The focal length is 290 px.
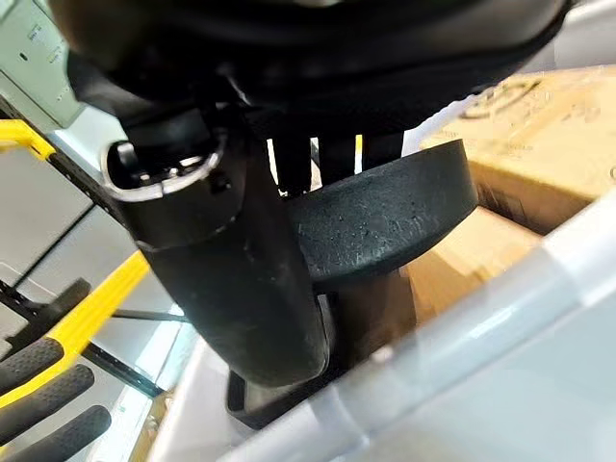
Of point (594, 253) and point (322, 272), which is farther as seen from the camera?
point (594, 253)

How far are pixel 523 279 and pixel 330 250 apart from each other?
0.347ft

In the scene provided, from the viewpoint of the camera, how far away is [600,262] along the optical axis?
11.9 cm

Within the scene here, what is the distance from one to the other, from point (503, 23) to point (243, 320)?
7.5 cm

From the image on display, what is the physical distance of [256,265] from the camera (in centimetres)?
6.0

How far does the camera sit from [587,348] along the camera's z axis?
0.432ft

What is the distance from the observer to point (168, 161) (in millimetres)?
55

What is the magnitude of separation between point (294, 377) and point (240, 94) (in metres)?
0.07

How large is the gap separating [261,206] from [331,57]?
0.03 m

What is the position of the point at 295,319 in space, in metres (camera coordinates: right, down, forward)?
(-0.002, 0.020, 0.070)

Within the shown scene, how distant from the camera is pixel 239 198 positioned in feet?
0.18

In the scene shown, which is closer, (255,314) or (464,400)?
(255,314)

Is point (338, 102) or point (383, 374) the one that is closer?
point (338, 102)

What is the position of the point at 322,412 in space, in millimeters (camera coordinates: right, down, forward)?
(8, 80, 132)

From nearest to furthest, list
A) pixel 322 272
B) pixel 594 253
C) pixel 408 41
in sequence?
pixel 408 41 < pixel 322 272 < pixel 594 253

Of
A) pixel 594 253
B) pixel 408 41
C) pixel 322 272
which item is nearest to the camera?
pixel 408 41

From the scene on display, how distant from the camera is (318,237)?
0.07 meters

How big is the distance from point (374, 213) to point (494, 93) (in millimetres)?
384

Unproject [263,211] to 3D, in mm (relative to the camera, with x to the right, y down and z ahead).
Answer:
(-9, -6, 59)

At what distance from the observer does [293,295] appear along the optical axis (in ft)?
0.22

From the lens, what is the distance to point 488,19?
4.8cm

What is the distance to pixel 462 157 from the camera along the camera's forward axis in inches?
3.51
